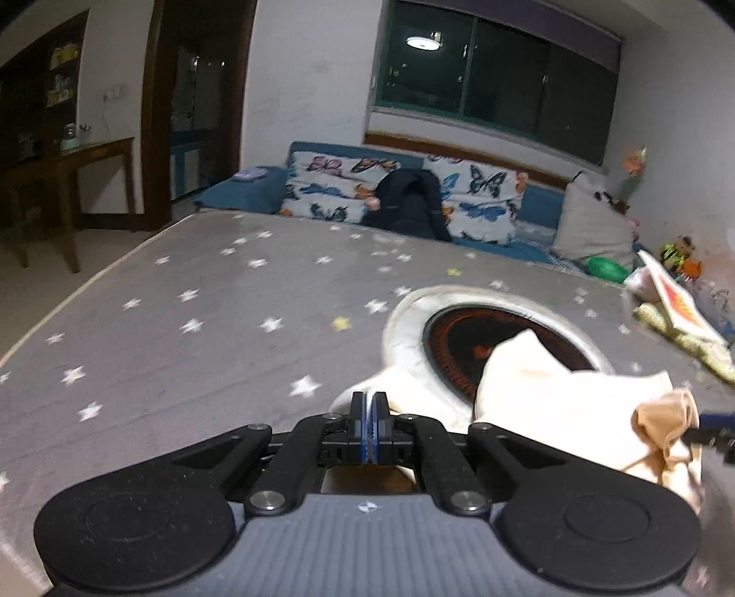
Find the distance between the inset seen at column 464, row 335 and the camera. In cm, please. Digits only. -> 39.5
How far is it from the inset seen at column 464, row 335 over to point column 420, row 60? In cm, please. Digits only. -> 258.9
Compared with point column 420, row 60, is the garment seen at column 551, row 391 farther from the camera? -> no
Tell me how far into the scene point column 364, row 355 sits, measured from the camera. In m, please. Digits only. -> 0.335
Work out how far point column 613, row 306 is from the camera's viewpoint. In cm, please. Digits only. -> 53.9
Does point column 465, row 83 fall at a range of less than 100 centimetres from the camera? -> no
